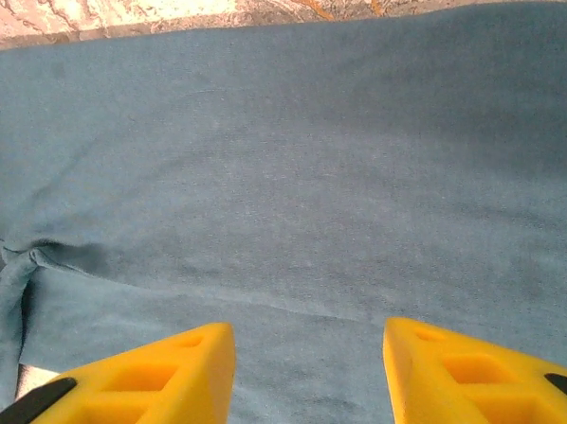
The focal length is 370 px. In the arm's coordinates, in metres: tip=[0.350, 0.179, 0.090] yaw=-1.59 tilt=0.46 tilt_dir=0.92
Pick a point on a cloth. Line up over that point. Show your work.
Cloth: pixel (301, 185)
Where the gripper would land: (370, 249)
Offset right in the picture ≈ -0.031 m
Offset up in the picture ≈ 0.027 m
Picture right, in the arm's axes = (cos(yaw), sin(yaw)) = (cos(-1.59), sin(-1.59)) = (-0.019, -1.000)
Picture up, in the arm's axes = (-sin(yaw), cos(yaw)) = (1.000, -0.019)
Move = offset right × picture right + offset up × picture up = -0.031 × (-0.019, -1.000) + 0.027 × (1.000, -0.019) = (0.028, 0.030) m
New position = tip + move = (0.350, 0.179) + (0.028, 0.030) = (0.378, 0.209) m
Length of the move = √(0.028² + 0.030²) = 0.041 m
Lined up already (within 0.02 m)? 0.041 ≥ 0.02, so no
